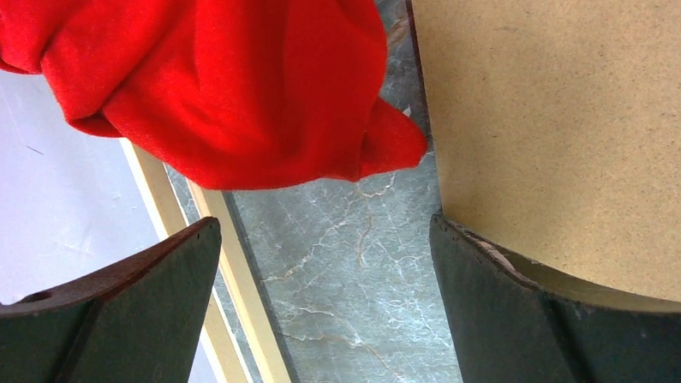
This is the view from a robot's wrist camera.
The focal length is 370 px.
<question>how much further does the gripper need to advance to be level with the brown backing board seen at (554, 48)</question>
<answer>0.7 inches</answer>
<question>need to line the fingers up with the brown backing board, which way, left or right?
(A) left
(B) right</question>
<answer>(B) right</answer>
